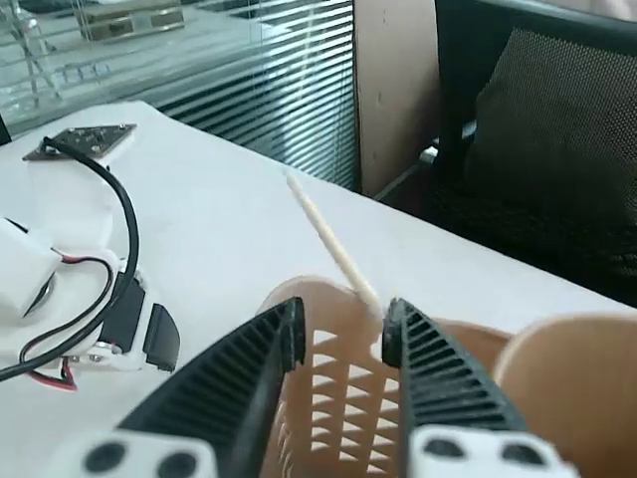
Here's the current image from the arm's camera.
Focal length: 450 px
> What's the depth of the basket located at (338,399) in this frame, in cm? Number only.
23.9
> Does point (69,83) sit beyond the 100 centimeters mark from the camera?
No
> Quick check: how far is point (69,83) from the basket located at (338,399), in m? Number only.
0.691
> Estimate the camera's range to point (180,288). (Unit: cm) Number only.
41.0
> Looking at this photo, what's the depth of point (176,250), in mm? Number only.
447
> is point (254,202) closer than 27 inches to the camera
Yes
